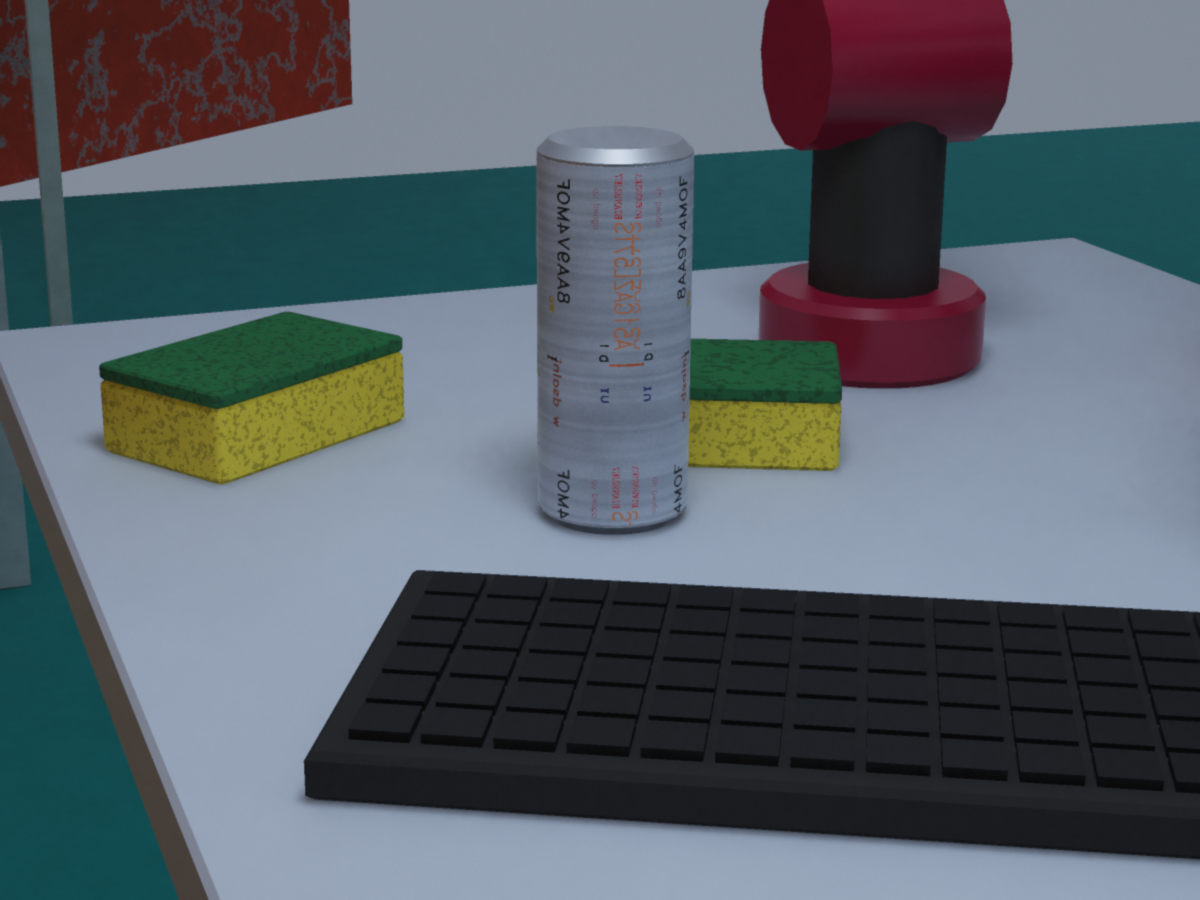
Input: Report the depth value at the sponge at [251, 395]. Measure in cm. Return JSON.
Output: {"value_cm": 77.1}
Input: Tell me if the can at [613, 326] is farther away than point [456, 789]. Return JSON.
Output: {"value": true}
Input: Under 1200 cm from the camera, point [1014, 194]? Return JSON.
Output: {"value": true}
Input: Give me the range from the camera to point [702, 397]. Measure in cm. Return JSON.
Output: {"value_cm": 78.2}
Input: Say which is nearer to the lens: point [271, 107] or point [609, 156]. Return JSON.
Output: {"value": "point [609, 156]"}
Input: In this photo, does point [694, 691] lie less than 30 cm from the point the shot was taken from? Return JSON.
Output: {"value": false}
